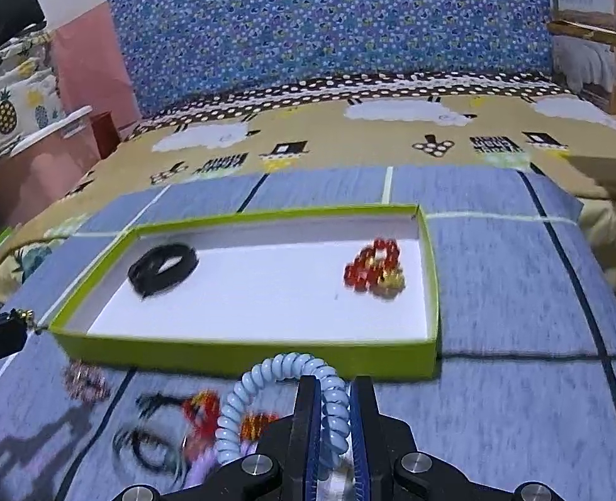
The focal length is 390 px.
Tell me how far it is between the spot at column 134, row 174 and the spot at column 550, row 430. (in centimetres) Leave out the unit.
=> 92.5
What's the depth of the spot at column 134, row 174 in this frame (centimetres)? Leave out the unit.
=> 85.2
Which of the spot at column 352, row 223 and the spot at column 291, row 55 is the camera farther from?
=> spot at column 291, row 55
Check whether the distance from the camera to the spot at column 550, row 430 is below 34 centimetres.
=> yep
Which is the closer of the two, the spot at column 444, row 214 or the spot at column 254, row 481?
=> spot at column 254, row 481
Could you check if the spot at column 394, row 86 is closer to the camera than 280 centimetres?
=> yep
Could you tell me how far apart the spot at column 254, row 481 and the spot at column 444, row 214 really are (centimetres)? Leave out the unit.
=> 31.8
